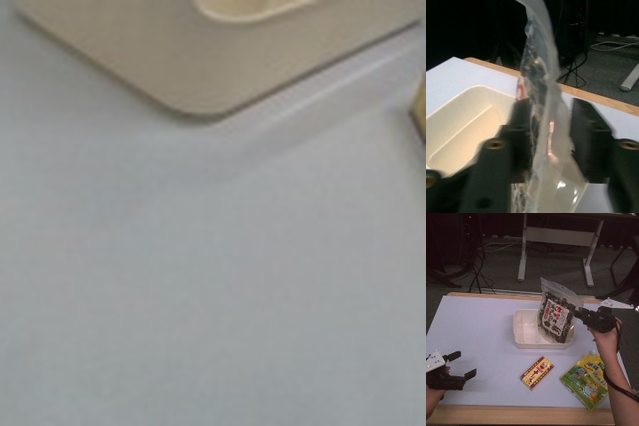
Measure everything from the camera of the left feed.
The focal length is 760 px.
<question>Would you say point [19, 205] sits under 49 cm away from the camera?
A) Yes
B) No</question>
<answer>A</answer>
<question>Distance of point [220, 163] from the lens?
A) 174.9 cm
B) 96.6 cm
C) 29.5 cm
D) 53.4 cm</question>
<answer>C</answer>
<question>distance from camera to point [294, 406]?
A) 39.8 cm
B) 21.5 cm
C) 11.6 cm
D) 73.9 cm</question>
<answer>B</answer>
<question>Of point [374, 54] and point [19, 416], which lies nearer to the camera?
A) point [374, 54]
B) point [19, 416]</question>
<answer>B</answer>
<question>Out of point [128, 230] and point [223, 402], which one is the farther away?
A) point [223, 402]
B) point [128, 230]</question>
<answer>B</answer>
